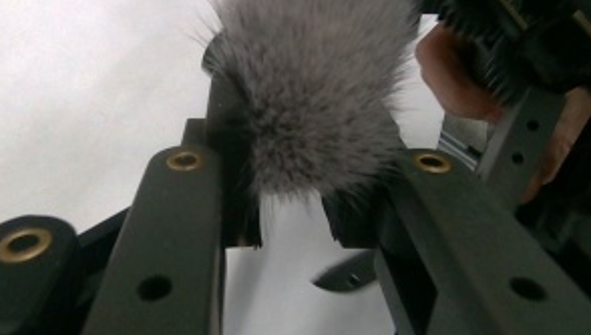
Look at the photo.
Query: Which one is closer to the lens, the spot at (9, 147) or the spot at (33, 249), in this image?
Result: That would be the spot at (33, 249).
Query: How far apart are the brush seen at (314, 73) and the spot at (324, 313) in real space, point to point in cm?
Result: Roughly 15.4 cm.
Query: What's the z-distance of the brush seen at (314, 73) from the camera in cm?
Result: Looks like 8.5 cm.
Query: What's the range from the camera to the spot at (324, 313) in cm?
Result: It's roughly 21.2 cm from the lens.
Query: Can you tell how much farther the camera is from the spot at (43, 145) than from the spot at (342, 127) in cm?
Result: Approximately 10.3 cm.
